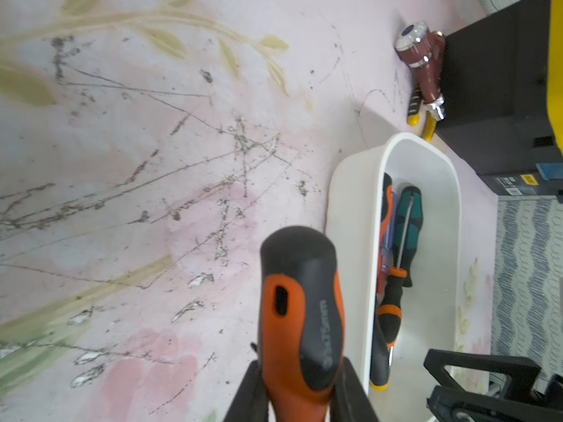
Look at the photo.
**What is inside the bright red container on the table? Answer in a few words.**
The container is white, not red; it holds tools.

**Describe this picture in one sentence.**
A black and orange handle is held over a worn, floral-patterned surface, beside a bin of hand tools and a dark box-like object.

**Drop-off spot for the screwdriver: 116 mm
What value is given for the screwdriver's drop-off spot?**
The drop-off spot is given as 116 mm.

**What depth does the camera see pixel column 501, row 145 at, in centimeters?**
39.1

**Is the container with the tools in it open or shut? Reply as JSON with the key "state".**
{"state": "open"}

